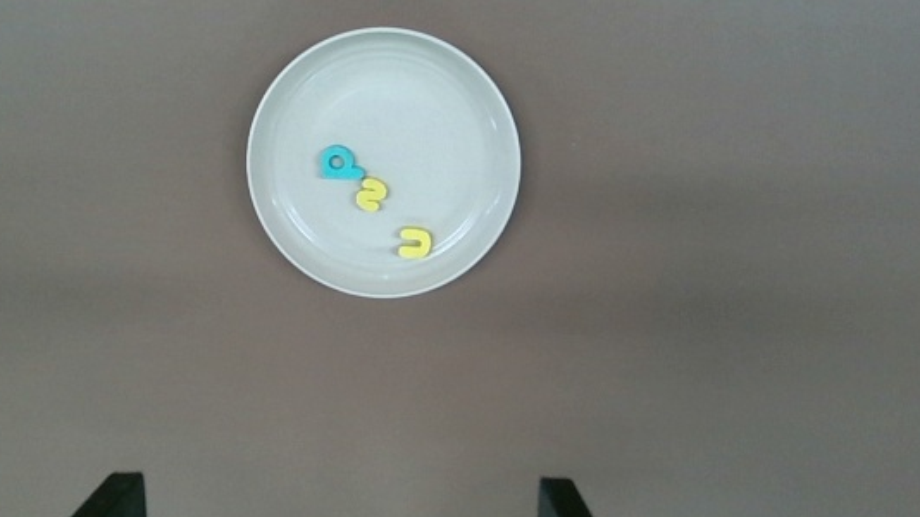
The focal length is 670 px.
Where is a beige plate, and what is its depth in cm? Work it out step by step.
Location: (457, 118)
Opposite edges: (248, 140), (520, 186)
Span in the image = √((520 − 248)² + (186 − 140)²) = 276 px
Real span ≈ 19.9 cm
Distance from the camera = focal length × real span / span in the image = 670 × 19.9 / 276 = 48.3 cm
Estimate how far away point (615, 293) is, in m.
0.533
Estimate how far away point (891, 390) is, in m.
0.555
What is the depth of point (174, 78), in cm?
48.8
